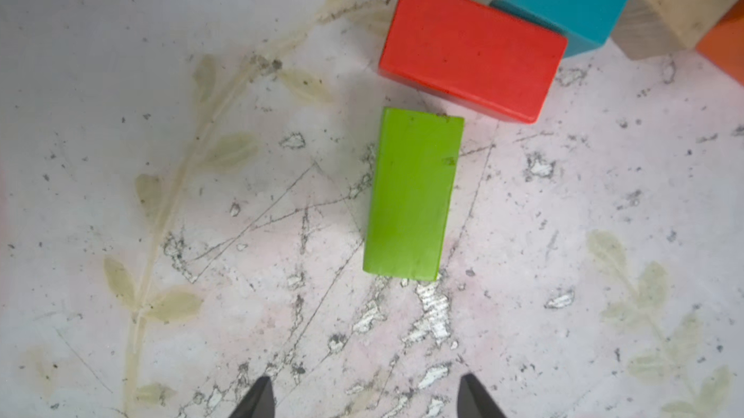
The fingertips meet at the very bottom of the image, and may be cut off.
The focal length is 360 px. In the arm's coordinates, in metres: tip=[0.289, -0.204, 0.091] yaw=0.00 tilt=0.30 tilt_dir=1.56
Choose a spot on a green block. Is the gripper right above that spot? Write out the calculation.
Green block: at (411, 195)
Where the gripper would land: (367, 279)
Gap right in the image ≈ 0.017 m
Gap up in the image ≈ 0.043 m
Image right, in the arm's axes = (cos(yaw), sin(yaw)) = (cos(0.00), sin(0.00)) = (1.000, 0.000)
Image up, in the arm's axes = (-sin(yaw), cos(yaw)) = (0.000, 1.000)
Move = gap right * image right + gap up * image up = 0.017 * (1.000, 0.000) + 0.043 * (0.000, 1.000) = (0.017, 0.043) m
Goal = tip + move = (0.289, -0.204) + (0.017, 0.043) = (0.306, -0.161) m
Length of the move = sqrt(0.017^2 + 0.043^2) = 0.046 m
Lined up (within 0.02 m)? 0.046 >= 0.02, so no
